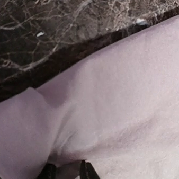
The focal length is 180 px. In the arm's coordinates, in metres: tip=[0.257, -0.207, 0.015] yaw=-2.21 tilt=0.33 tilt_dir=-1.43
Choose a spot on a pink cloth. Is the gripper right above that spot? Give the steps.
Pink cloth: at (137, 94)
Going straight down, the gripper lands at: (68, 170)
Gap right in the image: about 0.039 m
Gap up in the image: about 0.041 m
Image right, in the arm's axes = (cos(yaw), sin(yaw)) = (cos(-2.21), sin(-2.21)) = (-0.597, -0.803)
Image up, in the arm's axes = (-sin(yaw), cos(yaw)) = (0.803, -0.597)
Move = gap right * image right + gap up * image up = 0.039 * (-0.597, -0.803) + 0.041 * (0.803, -0.597) = (0.010, -0.056) m
Goal = tip + move = (0.257, -0.207) + (0.010, -0.056) = (0.267, -0.263) m
Distance to move = sqrt(0.010^2 + (-0.056)^2) = 0.057 m
Lined up (within 0.02 m)? 0.057 >= 0.02, so no
